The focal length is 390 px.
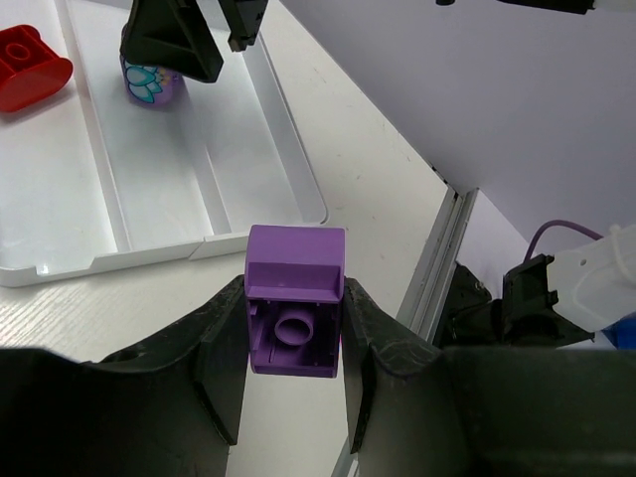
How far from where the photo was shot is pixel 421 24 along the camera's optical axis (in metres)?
0.535

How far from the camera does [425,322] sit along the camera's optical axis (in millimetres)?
465

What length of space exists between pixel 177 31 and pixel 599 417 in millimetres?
283

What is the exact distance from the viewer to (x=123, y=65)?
312 millimetres

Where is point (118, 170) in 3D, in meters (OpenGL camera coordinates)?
(-0.156, 0.059, -0.316)

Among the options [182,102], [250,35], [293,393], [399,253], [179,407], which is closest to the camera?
[179,407]

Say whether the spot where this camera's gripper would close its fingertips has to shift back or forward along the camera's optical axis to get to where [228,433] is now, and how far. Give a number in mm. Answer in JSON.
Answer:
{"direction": "back", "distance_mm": 45}

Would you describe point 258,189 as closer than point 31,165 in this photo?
No

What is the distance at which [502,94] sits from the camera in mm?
548

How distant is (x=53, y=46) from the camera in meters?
0.324

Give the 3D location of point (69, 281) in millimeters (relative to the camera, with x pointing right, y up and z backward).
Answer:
(-168, -27, -269)

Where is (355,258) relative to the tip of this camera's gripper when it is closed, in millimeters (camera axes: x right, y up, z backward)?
(55, -2, -289)

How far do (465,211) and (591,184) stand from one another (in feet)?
0.594

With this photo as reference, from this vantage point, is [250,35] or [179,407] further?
[250,35]

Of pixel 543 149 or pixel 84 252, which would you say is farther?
pixel 543 149

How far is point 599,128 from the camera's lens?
0.524m

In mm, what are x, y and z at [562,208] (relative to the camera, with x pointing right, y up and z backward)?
(403, 54, -616)

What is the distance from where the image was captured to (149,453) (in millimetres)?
62

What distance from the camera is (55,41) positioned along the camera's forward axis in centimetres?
32.6

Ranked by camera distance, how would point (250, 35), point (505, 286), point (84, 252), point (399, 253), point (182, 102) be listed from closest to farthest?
point (250, 35) → point (84, 252) → point (182, 102) → point (505, 286) → point (399, 253)

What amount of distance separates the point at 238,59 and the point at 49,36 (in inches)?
7.37

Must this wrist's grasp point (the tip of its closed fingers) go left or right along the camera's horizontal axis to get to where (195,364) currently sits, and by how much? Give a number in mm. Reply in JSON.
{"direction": "left", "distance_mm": 18}

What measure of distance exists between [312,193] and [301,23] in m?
0.359

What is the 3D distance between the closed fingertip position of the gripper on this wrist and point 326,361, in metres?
0.030

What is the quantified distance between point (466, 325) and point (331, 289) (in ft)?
1.225

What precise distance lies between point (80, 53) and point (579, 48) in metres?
0.557

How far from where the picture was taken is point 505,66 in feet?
1.718
